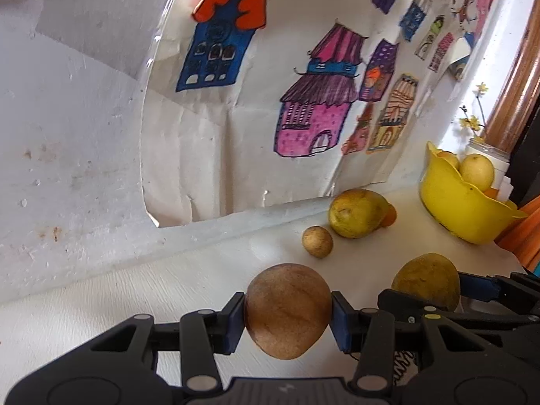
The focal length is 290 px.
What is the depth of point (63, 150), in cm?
10.7
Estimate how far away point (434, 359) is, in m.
0.063
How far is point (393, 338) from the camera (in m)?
0.082
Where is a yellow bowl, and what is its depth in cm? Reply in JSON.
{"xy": [456, 203], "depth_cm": 38.3}
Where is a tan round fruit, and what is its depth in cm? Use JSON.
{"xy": [287, 299], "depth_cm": 13.2}
